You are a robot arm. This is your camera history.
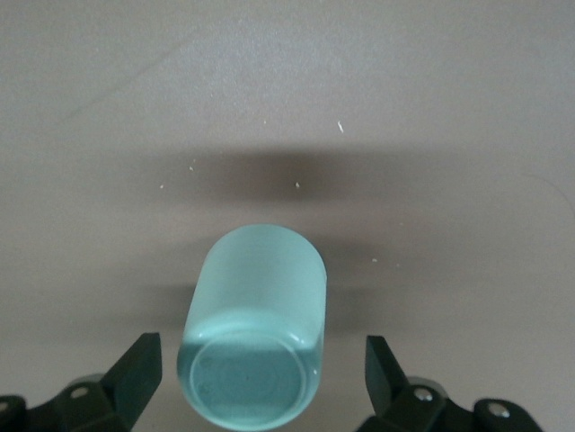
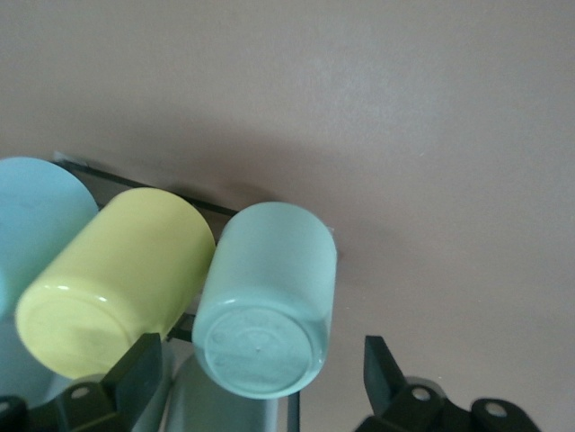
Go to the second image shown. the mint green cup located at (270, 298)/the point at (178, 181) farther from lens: point at (178, 181)
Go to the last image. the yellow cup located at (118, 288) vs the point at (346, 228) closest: yellow cup located at (118, 288)
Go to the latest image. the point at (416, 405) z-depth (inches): 3.9
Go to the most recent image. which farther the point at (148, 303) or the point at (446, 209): point at (446, 209)
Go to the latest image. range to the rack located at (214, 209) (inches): 11.5
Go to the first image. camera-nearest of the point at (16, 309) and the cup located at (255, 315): cup located at (255, 315)
